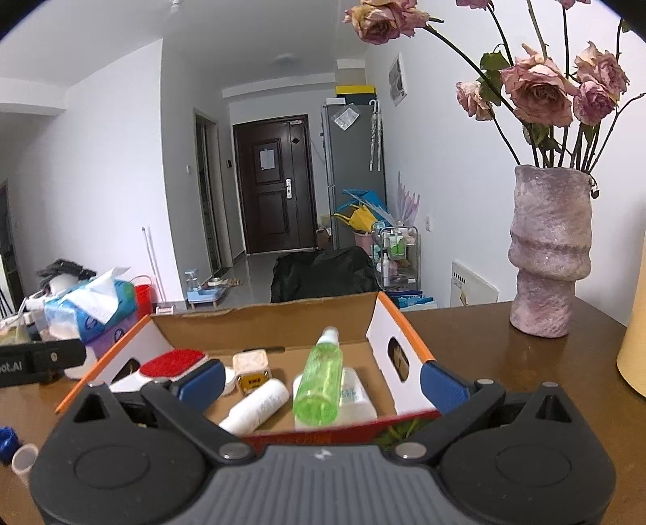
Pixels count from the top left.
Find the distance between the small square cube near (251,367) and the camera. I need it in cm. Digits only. 31.4
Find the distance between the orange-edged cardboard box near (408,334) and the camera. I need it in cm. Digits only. 28.4
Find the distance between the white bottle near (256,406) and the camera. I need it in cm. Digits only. 26.0
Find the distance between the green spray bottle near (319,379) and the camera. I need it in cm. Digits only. 22.0
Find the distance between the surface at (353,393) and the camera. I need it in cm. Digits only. 24.3
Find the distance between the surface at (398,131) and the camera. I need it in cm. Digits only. 203.4
